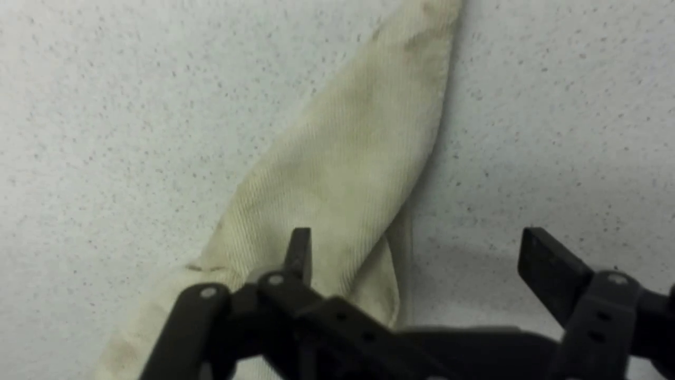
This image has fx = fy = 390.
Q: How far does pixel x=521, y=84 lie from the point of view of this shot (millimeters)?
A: Approximately 214 mm
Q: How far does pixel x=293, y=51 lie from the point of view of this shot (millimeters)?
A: Approximately 213 mm
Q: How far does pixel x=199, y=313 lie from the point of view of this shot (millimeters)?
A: Approximately 99 mm
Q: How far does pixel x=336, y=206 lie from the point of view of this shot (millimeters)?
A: Approximately 231 mm
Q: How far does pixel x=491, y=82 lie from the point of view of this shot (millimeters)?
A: Approximately 214 mm
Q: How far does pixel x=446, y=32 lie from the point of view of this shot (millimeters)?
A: Approximately 204 mm
